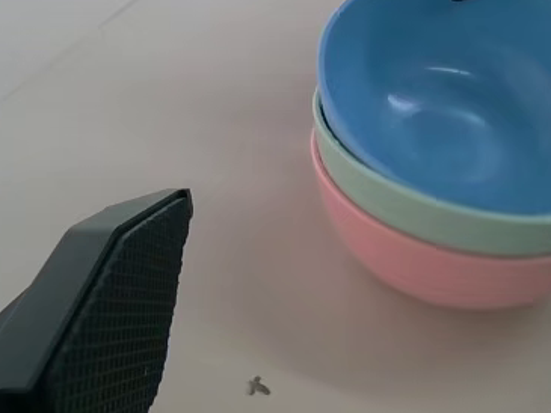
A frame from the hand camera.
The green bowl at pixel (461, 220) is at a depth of 7.5 inches.
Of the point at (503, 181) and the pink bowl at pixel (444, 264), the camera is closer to the pink bowl at pixel (444, 264).
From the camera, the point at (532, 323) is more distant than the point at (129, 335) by 6.6 inches.
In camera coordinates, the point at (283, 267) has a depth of 10.7 inches.
